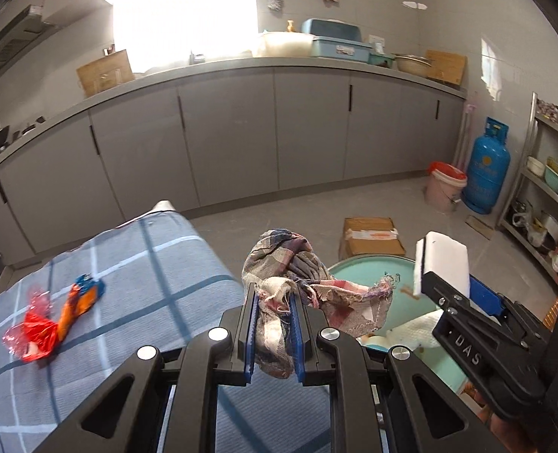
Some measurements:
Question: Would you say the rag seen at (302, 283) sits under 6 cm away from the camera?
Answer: No

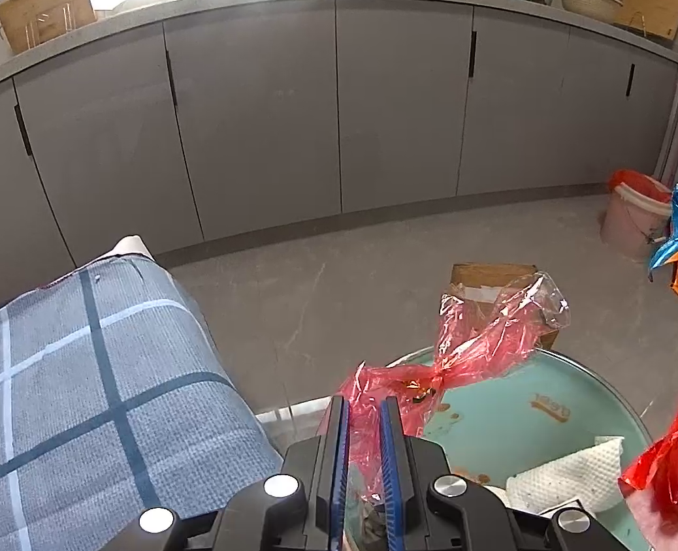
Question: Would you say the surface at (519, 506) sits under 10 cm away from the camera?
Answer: No

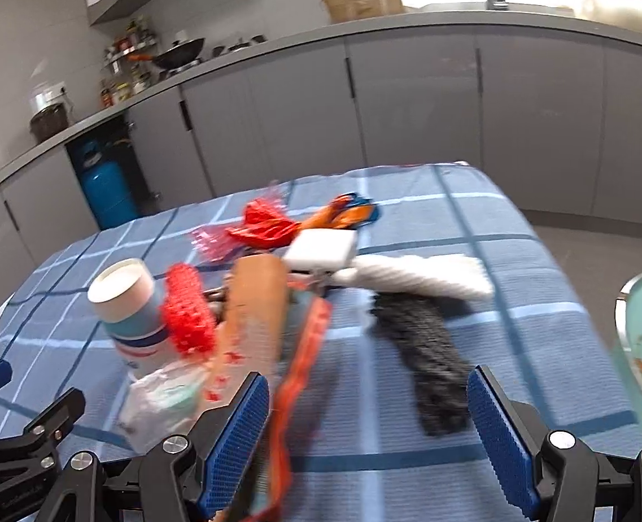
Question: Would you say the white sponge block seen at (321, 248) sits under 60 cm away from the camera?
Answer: Yes

